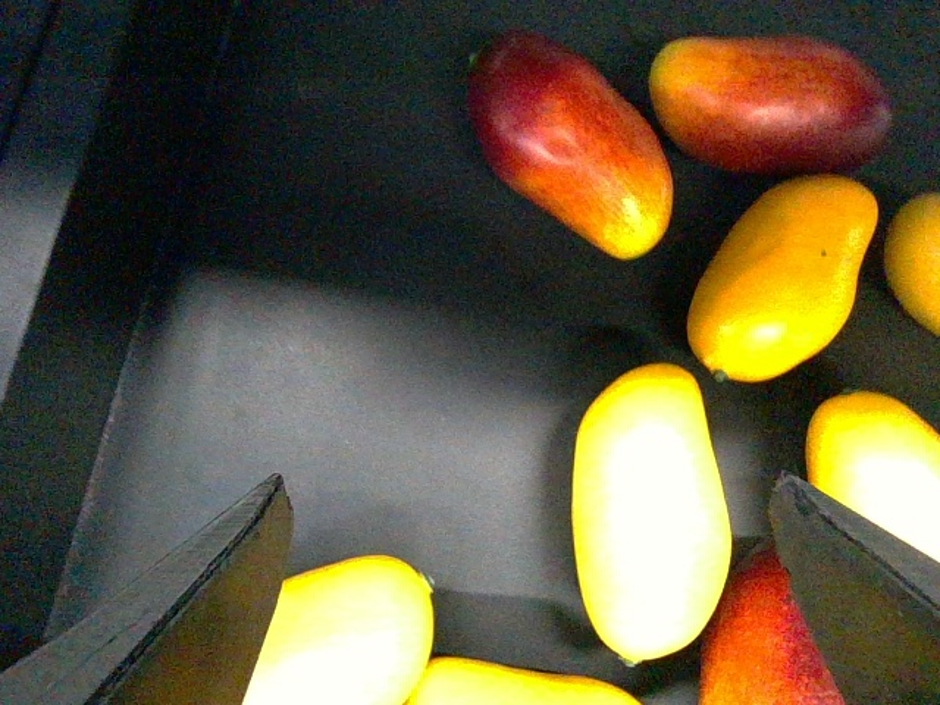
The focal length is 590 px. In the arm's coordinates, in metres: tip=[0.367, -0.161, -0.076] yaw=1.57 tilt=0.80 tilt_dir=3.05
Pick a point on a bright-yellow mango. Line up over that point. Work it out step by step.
Bright-yellow mango: at (649, 508)
Spot straight below the gripper: (451, 509)
Offset right in the image ≈ 0.073 m
Offset up in the image ≈ 0.000 m
Image right, in the arm's axes = (cos(yaw), sin(yaw)) = (cos(1.57), sin(1.57)) = (0.001, 1.000)
Image up, in the arm's axes = (-sin(yaw), cos(yaw)) = (-1.000, 0.001)
Move = offset right × image right + offset up × image up = 0.073 × (0.001, 1.000) + 0.000 × (-1.000, 0.001) = (0.000, 0.073) m
New position = tip + move = (0.367, -0.161) + (0.000, 0.073) = (0.367, -0.088) m
Distance to move = √(0.000² + 0.073²) = 0.073 m
Lined up before the move (within 0.02 m)? 0.073 ≥ 0.02, so no
